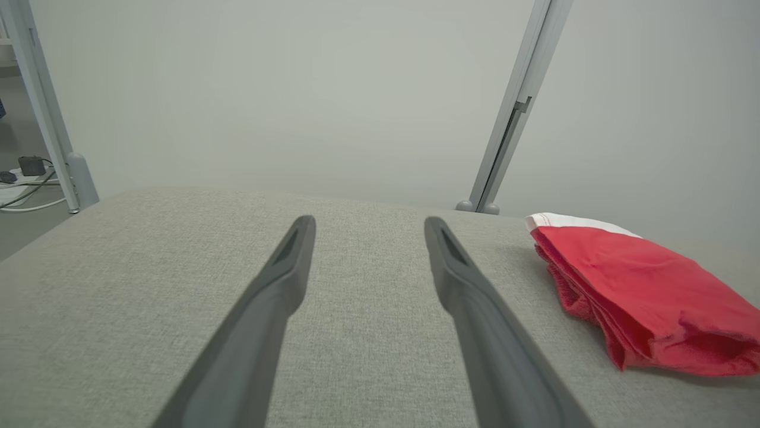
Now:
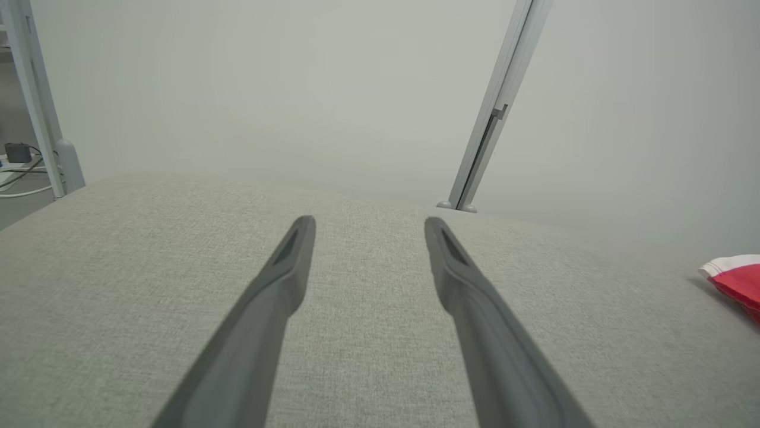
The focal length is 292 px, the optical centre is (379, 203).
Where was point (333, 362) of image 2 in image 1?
[372, 412]
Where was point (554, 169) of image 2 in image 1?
[581, 163]
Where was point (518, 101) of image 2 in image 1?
[541, 94]
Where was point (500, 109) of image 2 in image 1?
[523, 102]
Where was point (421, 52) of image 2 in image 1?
[438, 44]
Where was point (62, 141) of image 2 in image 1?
[72, 154]
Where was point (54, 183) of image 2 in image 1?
[68, 195]
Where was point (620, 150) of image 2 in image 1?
[652, 141]
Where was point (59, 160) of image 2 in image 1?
[71, 172]
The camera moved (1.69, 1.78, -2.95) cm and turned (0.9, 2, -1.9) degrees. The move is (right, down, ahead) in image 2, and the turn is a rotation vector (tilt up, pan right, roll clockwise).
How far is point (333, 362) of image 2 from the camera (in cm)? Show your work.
Match in image 1: (372, 412)
Lens distortion: small
Corrected for the turn = (372, 412) rotated by (-0.9, -2, 1.9) degrees = (355, 419)
Parallax in y = 419 − 362 = 57 px
Pixels from centre = 419 − 203 = 216 px
Depth = (focal length × move down − pixels from centre × move ahead) ÷ parallax = (292 × 1.78 − 216 × (-2.95)) ÷ 57 = (519.76 − (-637.2)) ÷ 57 = 1156.96 ÷ 57 = 20.3 cm
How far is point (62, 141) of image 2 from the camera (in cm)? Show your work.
Match in image 1: (72, 154)
Lens distortion: too large to triangulate
Estimated depth ≈ 68.8 cm
